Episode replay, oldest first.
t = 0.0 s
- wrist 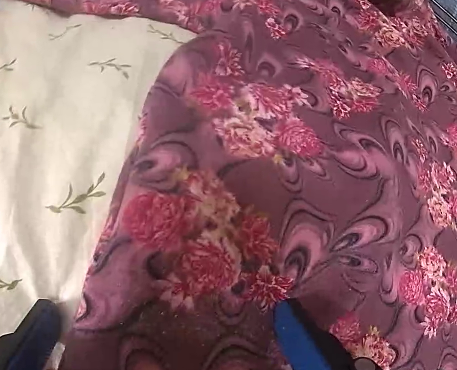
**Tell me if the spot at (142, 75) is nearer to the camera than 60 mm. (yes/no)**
No.

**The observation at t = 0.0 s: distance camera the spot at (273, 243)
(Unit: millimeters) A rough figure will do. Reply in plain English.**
The camera's distance to the spot at (273, 243) comes out to 118 mm.

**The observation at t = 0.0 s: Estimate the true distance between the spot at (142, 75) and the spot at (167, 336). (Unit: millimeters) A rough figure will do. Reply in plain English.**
The straight-line distance between the spot at (142, 75) and the spot at (167, 336) is 123 mm.

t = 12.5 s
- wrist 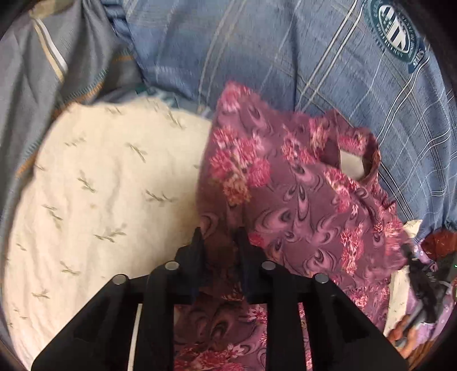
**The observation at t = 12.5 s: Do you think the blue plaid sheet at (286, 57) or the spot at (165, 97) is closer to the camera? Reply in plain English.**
The nearer to the camera, of the blue plaid sheet at (286, 57) and the spot at (165, 97), is the blue plaid sheet at (286, 57).

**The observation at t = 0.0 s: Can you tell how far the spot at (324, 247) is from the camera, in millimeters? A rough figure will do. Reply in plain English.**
Seen from the camera, the spot at (324, 247) lies at a depth of 121 mm.

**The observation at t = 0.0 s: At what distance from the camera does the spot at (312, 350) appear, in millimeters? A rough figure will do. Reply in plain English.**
Seen from the camera, the spot at (312, 350) lies at a depth of 75 mm.

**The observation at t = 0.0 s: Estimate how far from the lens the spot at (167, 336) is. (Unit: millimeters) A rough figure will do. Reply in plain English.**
The range from the camera to the spot at (167, 336) is 93 mm.

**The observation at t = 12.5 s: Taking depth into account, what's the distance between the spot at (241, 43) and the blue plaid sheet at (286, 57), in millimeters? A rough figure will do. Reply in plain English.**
The real-world distance between the spot at (241, 43) and the blue plaid sheet at (286, 57) is approximately 54 mm.

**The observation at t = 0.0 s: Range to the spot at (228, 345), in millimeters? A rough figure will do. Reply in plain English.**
The spot at (228, 345) is at a depth of 99 mm.

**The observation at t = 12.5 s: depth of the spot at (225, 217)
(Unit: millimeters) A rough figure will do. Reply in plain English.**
The range from the camera to the spot at (225, 217) is 115 mm.

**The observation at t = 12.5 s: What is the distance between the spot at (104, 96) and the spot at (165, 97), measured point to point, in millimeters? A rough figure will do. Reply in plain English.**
The vector from the spot at (104, 96) to the spot at (165, 97) has a length of 83 mm.

